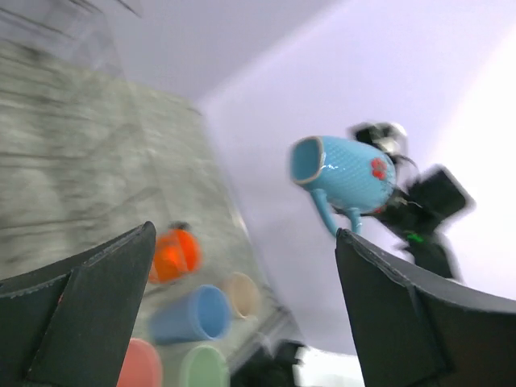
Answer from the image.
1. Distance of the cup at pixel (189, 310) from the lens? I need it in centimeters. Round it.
49 centimeters.
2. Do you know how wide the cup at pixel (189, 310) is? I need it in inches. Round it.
3 inches.
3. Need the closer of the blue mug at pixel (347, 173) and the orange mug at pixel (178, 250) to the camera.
The blue mug.
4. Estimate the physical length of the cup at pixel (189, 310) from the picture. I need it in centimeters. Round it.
14 centimeters.
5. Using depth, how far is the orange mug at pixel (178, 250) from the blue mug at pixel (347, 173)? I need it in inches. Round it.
14 inches.
